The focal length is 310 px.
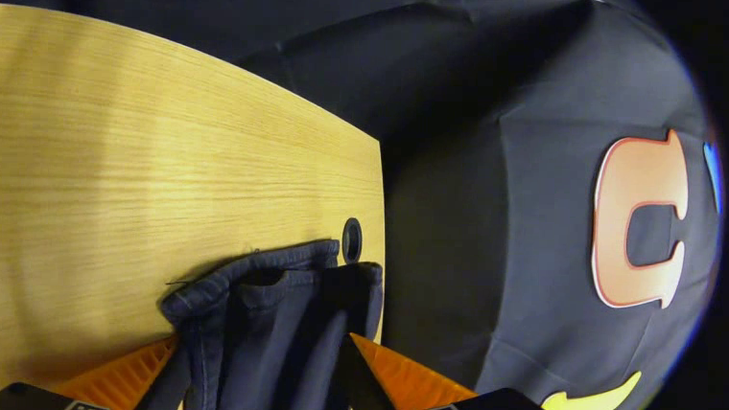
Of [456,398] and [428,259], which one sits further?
[428,259]

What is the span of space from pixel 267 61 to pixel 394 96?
0.26m

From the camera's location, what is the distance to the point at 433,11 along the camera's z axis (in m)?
0.39

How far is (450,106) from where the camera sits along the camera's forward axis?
0.42 m

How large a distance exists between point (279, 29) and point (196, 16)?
165mm

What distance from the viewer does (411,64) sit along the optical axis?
43.4 cm

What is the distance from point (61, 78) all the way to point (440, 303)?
19.02 inches

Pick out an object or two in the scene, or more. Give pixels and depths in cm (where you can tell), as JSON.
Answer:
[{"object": "dark jeans", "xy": [270, 370]}, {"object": "wooden table", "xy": [48, 189], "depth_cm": 6.6}]

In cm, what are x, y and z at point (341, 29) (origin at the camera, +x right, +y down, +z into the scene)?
(-1.4, -34.8, 45.8)

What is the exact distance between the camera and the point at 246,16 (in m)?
0.43

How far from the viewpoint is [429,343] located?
16.95 inches

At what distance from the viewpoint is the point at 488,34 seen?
1.227 ft

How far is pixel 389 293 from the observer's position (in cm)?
45.8

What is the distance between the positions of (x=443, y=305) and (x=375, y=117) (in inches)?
14.37

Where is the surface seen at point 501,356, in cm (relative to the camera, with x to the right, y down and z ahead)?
(22.9, 24.7, 38.4)

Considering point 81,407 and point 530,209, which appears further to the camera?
point 530,209

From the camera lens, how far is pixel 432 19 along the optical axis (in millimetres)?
398

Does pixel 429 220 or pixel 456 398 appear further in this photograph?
pixel 429 220
